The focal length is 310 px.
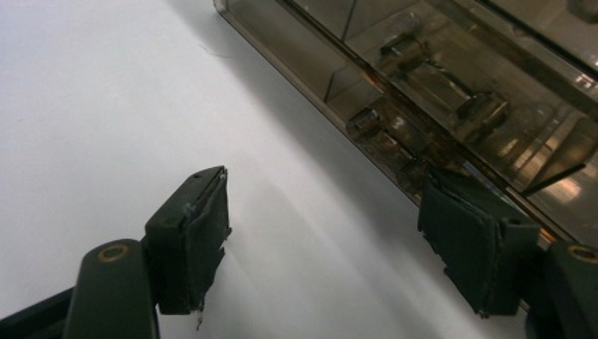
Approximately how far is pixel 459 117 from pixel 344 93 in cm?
5.2

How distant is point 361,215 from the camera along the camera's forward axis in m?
0.119

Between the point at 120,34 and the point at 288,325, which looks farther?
the point at 120,34

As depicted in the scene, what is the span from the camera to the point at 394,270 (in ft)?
0.364

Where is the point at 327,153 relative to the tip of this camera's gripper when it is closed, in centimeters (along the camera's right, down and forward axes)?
(0.4, -1.3, 1.7)

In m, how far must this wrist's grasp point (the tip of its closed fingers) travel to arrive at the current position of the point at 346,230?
0.019

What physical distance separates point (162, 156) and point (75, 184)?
0.106 feet

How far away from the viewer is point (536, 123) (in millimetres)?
71

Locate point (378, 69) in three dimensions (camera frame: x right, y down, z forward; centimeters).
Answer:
(2.6, -3.2, 9.7)

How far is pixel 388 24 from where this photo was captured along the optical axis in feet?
0.282

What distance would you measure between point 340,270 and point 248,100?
0.267 ft

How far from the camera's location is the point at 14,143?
118mm

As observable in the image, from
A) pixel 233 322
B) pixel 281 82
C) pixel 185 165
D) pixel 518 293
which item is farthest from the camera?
pixel 281 82

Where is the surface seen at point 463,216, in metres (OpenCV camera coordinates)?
(0.038, 0.011, 0.071)

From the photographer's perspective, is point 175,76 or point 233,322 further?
point 175,76

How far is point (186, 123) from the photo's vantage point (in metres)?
0.129

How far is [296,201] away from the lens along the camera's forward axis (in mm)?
119

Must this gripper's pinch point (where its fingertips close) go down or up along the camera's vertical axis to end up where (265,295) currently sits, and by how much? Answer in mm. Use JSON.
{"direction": "down", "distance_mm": 36}

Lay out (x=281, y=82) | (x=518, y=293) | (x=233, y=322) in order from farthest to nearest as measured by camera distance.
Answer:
(x=281, y=82), (x=233, y=322), (x=518, y=293)

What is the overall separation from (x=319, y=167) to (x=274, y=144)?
0.069 ft

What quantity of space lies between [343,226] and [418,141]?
4.1 cm

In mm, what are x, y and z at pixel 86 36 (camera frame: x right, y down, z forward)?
(-101, -63, 145)

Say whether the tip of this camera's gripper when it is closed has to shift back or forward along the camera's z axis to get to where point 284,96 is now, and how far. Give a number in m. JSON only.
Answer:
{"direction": "forward", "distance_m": 0.028}

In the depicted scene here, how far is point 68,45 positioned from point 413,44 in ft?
0.500

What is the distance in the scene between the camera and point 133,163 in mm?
119

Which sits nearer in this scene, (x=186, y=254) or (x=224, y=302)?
(x=186, y=254)

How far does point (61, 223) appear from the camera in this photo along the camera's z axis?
0.350ft
